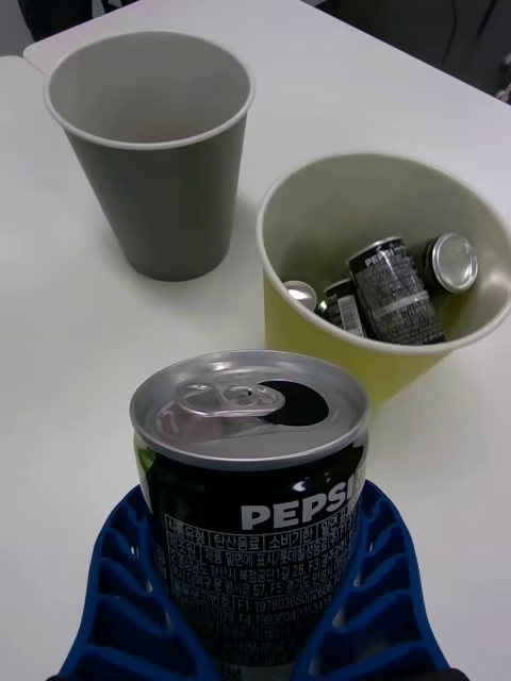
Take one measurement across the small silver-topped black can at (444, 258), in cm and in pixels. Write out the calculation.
True span ≈ 5.0 cm
Endpoints: (437, 238), (458, 292)
Apparent span = √((458 − 437)² + (292 − 238)²) = 58 px
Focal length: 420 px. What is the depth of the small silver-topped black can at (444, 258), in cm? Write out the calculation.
Distance = focal length × true span / apparent span = 420 × 5.0 / 58 = 36.2 cm
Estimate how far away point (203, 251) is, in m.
0.536
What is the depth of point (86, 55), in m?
0.444
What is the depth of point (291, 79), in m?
0.831
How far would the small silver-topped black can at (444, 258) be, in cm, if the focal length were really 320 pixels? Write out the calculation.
Distance = focal length × true span / apparent span = 320 × 5.0 / 58 = 27.6 cm
